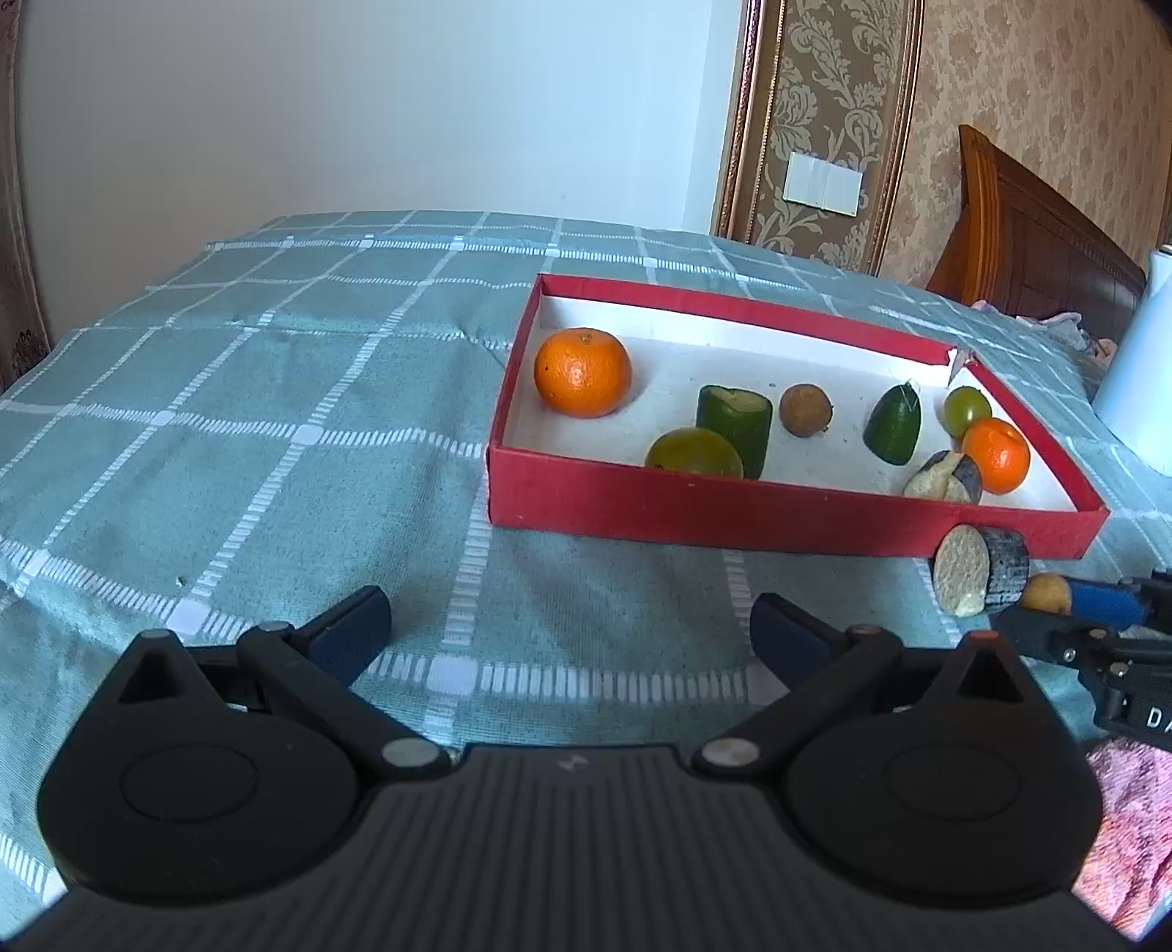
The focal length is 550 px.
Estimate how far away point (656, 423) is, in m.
0.250
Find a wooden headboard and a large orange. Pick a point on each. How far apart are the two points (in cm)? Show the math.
Wooden headboard: pixel (1019, 249), depth ~ 90.5 cm
Large orange: pixel (579, 368), depth ~ 22.9 cm
Offset across the image ~ 117.5 cm
Depth offset = 90.5 - 22.9 = 67.6 cm
Distance = sqrt(offset across the image**2 + depth offset**2) = sqrt(117.5**2 + 67.6**2) = 135.6 cm
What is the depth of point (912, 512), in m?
0.172
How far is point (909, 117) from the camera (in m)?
0.740
